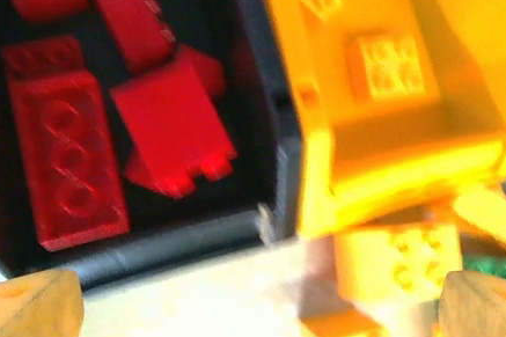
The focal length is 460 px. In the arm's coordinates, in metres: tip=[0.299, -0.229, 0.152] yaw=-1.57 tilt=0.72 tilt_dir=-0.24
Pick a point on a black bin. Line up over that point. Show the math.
Black bin: pixel (163, 248)
Spot straight below the gripper: (214, 236)
Error right in the image ≈ -0.020 m
Error up in the image ≈ -0.004 m
Image right, in the arm's axes = (cos(yaw), sin(yaw)) = (cos(-1.57), sin(-1.57)) = (0.001, -1.000)
Image up, in the arm's axes = (-sin(yaw), cos(yaw)) = (1.000, 0.001)
Move = error right × image right + error up × image up = -0.020 × (0.001, -1.000) + (-0.004) × (1.000, 0.001) = (-0.004, 0.020) m
Goal = tip + move = (0.299, -0.229) + (-0.004, 0.020) = (0.295, -0.209) m
Distance to move = √((-0.004)² + 0.020²) = 0.02040 m
Lined up already (within 0.02 m)? 0.02040 ≥ 0.02, so no
